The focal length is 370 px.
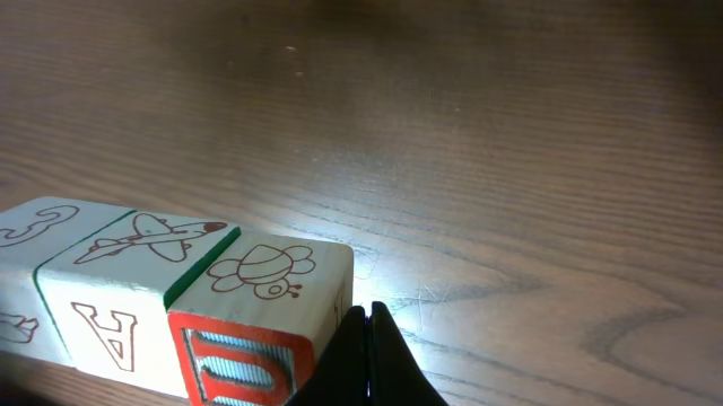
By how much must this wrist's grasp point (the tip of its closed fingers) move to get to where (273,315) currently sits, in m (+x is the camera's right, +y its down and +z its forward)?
(-0.017, -0.011, -0.018)

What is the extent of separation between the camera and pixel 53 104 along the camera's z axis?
0.925 feet

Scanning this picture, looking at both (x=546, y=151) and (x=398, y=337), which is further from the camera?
(x=546, y=151)

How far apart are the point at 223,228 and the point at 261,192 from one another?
0.158m

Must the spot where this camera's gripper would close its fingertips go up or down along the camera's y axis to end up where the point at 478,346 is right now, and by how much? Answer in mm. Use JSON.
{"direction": "down", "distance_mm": 64}

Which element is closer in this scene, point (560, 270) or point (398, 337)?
point (398, 337)

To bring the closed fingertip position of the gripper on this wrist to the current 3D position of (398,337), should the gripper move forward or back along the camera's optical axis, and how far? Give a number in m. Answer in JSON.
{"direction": "back", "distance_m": 0.021}

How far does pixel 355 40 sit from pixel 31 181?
0.283 m

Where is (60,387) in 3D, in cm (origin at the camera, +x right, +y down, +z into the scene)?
(-25.9, 16.2, 31.6)

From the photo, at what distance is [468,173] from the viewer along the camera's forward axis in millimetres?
235

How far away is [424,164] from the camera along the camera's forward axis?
239mm

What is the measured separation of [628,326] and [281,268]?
24.2cm

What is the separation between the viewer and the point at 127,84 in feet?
0.882

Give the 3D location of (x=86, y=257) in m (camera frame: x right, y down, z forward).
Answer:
(-0.067, 0.014, 0.090)

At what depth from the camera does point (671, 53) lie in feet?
0.679

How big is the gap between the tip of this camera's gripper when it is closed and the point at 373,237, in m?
0.157

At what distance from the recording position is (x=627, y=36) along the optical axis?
8.26 inches

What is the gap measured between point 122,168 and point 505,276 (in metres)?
0.289

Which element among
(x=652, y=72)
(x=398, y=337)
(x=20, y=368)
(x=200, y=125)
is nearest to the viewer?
(x=398, y=337)

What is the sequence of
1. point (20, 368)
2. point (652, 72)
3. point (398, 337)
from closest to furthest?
1. point (398, 337)
2. point (652, 72)
3. point (20, 368)

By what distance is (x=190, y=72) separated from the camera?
0.850 ft

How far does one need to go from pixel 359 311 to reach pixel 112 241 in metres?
0.068

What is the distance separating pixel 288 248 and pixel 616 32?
23.0 centimetres

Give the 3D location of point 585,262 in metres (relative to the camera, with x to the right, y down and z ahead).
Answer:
(0.143, 0.038, 0.229)

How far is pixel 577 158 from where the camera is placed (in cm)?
22.2

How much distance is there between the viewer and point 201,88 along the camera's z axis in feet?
0.850
